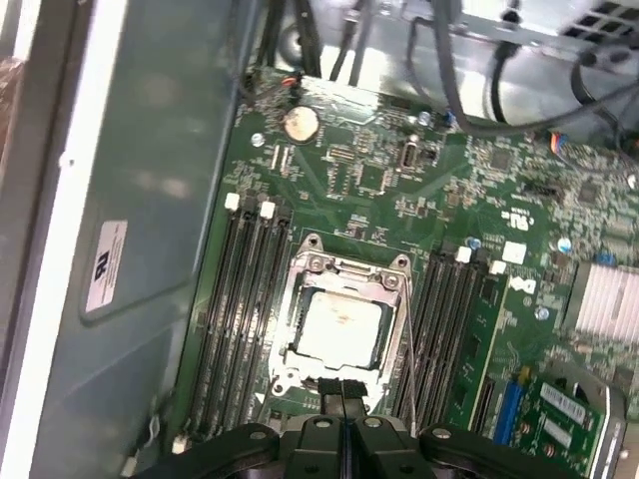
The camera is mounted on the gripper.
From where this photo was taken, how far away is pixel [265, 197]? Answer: The depth is 24.2 centimeters.
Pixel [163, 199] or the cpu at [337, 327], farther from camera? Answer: The cpu at [337, 327] is further away.
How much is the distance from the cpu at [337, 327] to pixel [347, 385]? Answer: My estimate is 8.8 centimeters.
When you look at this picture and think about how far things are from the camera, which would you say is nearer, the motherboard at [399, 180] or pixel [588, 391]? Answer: Pixel [588, 391], by the look of it.
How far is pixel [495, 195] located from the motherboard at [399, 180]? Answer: My estimate is 6.1 centimeters.
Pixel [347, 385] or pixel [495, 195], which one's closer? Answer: Closer: pixel [347, 385]
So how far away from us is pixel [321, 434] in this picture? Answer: Estimated at 10.8 centimeters.
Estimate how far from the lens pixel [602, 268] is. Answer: I'd say 23.9 centimeters.
